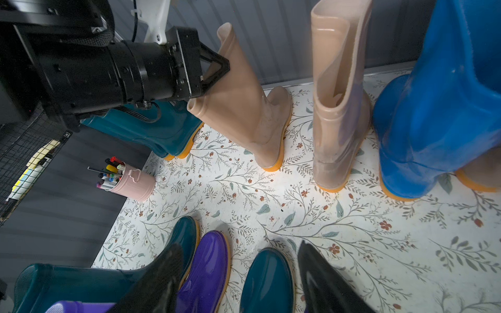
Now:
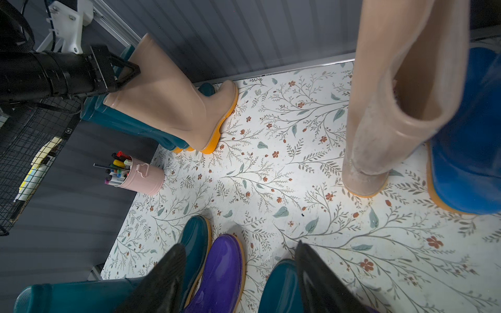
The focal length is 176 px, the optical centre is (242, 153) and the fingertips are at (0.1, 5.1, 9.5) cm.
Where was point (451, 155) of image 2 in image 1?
[389, 151]
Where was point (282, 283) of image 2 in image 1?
[262, 269]
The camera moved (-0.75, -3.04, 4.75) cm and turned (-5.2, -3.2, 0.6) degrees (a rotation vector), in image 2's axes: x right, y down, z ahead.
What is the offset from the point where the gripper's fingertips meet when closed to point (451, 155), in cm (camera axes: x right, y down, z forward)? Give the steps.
Match in image 1: (389, 151)
Lens distortion: small
Without the rotation = (389, 151) rotated by (5.2, 3.2, -0.6) degrees = (407, 133)
Shift in x = 407 - 451 = -44 px
Pixels from centre = 407 - 242 = 165 px
Depth = (focal length * move right - pixels from centre * move ahead) / shift = (176 * (-0.75) - 165 * 4.75) / (-44) = (-132 - 783.75) / (-44) = -915.75 / (-44) = 20.8 cm
Right of the camera = (x - centre x) * depth / focal length = (451 - 242) * 20.8 / 176 = 24.7 cm
Down from the camera = (y - centre y) * depth / focal length = (155 - 153) * 20.8 / 176 = 0.2 cm
Offset = (right, down, depth) - fingertips = (24.7, 0.2, 20.8) - (0.1, 5.1, 9.5) = (24.6, -4.9, 11.3) cm
Would closing now pinch that exact spot? no
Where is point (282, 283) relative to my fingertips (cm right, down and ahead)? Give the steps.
Match in image 1: (262, 269)
Lens distortion: small
Without the rotation = (262, 269) rotated by (5.2, 3.2, -0.6) degrees = (272, 248)
Shift in y = 248 - 283 = -35 px
Pixels from centre = 248 - 153 = 95 px
Depth = (focal length * move down - pixels from centre * move ahead) / shift = (176 * (-3.04) - 95 * 4.75) / (-35) = (-535.04 - 451.25) / (-35) = -986.29 / (-35) = 28.2 cm
Right of the camera: about 6.5 cm
Down from the camera: about 19.4 cm
Offset = (right, down, depth) - fingertips = (6.5, 19.4, 28.2) - (0.1, 5.1, 9.5) = (6.4, 14.3, 18.7) cm
Would closing now pinch that exact spot? no
